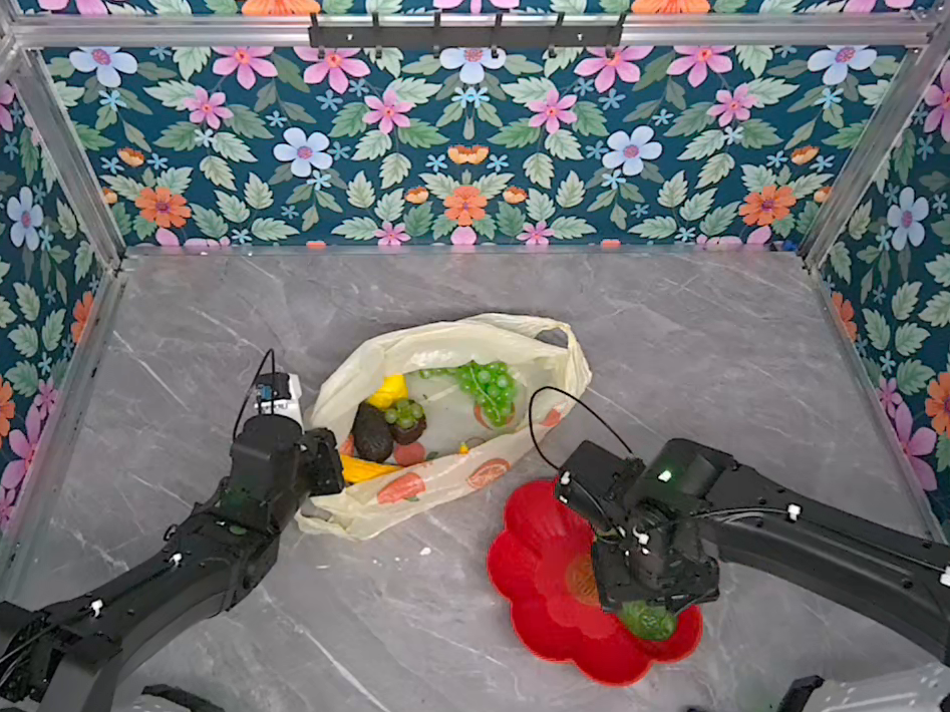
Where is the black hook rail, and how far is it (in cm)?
(438, 36), 93.9 cm
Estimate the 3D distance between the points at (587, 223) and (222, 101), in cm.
60.7
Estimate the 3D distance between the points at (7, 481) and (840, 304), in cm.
128.5
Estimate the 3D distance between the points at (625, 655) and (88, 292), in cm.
97.8
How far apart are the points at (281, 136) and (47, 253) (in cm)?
38.7
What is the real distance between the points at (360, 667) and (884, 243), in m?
0.948
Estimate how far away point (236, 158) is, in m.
1.129
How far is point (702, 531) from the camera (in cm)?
55.5
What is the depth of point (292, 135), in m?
1.101
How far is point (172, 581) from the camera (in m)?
0.561
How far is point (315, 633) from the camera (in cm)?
85.1
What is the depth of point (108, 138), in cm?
109.8
